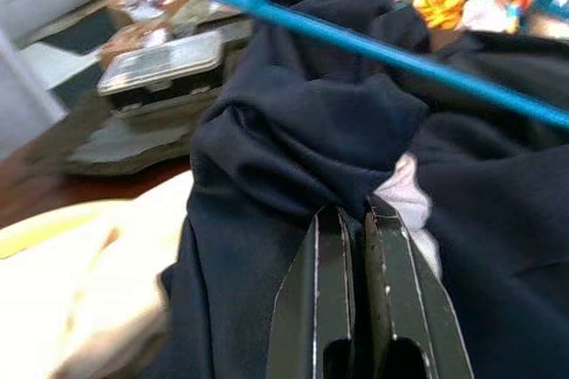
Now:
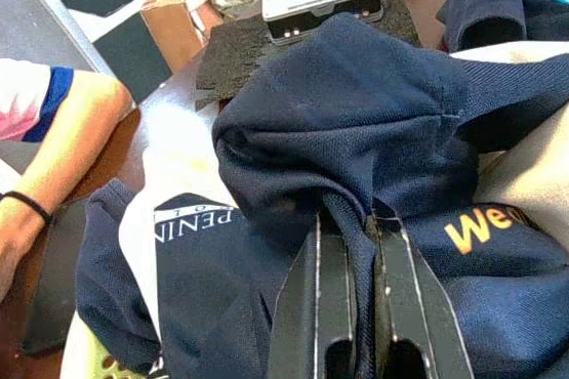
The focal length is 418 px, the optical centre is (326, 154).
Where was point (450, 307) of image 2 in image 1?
on the gripper
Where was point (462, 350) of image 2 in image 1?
on the gripper
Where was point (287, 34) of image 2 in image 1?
[126, 107]
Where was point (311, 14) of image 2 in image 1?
[148, 89]
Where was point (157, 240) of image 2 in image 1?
out of view
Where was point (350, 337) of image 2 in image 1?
on the gripper
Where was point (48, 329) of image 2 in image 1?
out of view
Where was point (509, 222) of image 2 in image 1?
out of view
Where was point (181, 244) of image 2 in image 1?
out of view
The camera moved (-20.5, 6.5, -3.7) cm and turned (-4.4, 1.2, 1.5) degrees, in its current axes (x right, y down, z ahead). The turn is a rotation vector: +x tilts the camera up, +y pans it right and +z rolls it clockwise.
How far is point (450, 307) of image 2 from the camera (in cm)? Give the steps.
Match in image 1: it moves with the camera, so can't triangulate
Estimated depth ≈ 6.9 cm
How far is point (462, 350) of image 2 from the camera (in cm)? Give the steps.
Match in image 1: it moves with the camera, so can't triangulate
Estimated depth ≈ 6.2 cm
